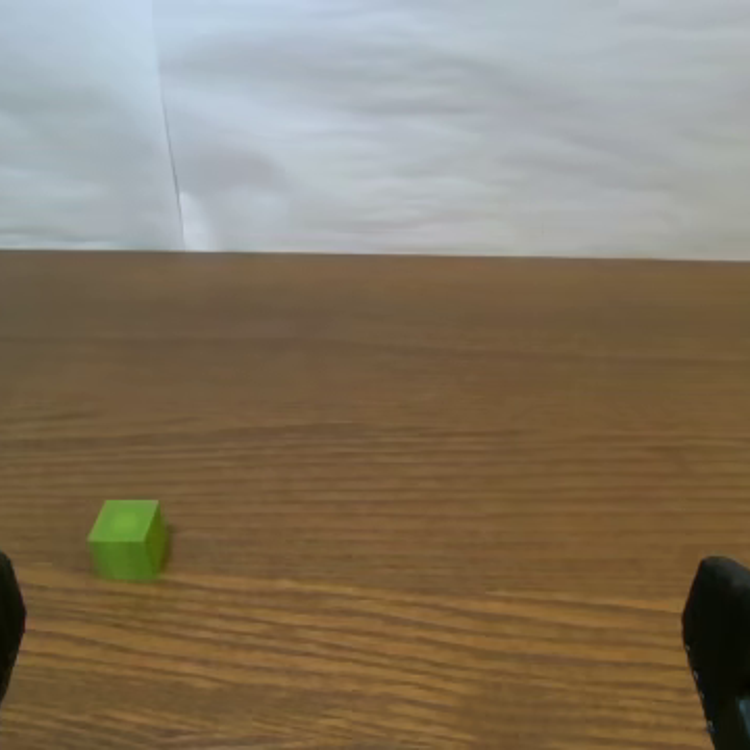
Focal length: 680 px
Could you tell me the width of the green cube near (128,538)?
34 mm
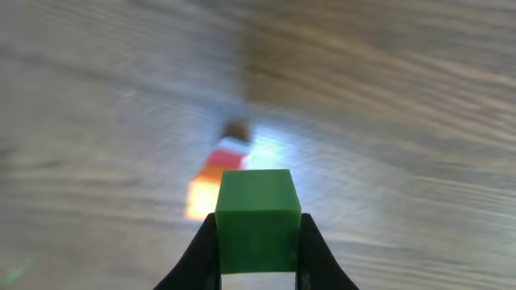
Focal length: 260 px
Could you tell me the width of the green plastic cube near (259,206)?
26 mm
